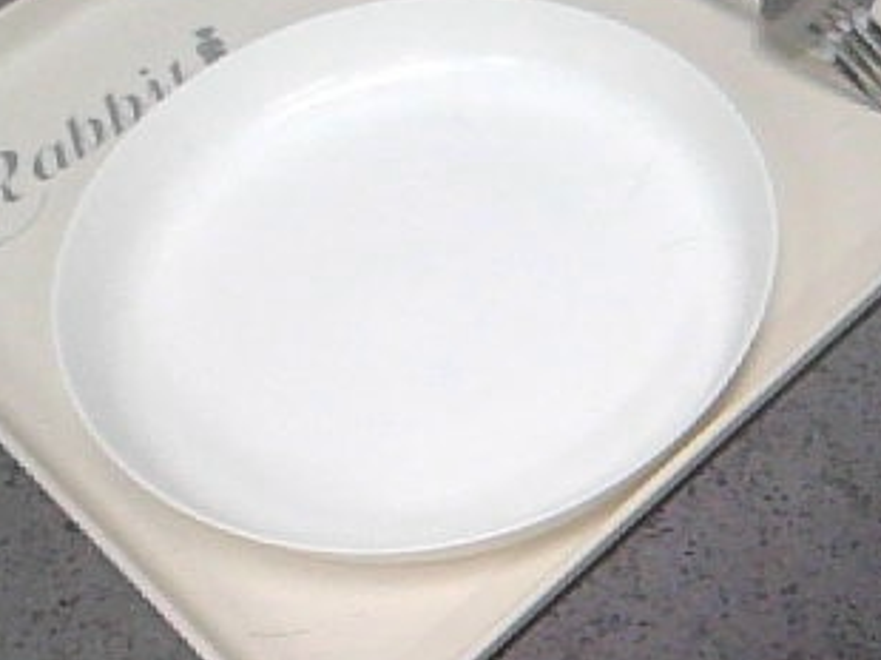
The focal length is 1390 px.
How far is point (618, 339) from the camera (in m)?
0.354
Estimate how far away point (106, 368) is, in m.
0.351
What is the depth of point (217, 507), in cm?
32.9
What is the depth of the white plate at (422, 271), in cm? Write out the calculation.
Actual size ≈ 18.3 cm
Opposite edges: (58, 275), (771, 275)
Size in pixels = 771 − 58 = 713 px
Distance = focal length × actual size ÷ size in pixels = 1390 × 18.3 ÷ 713 = 35.7 cm
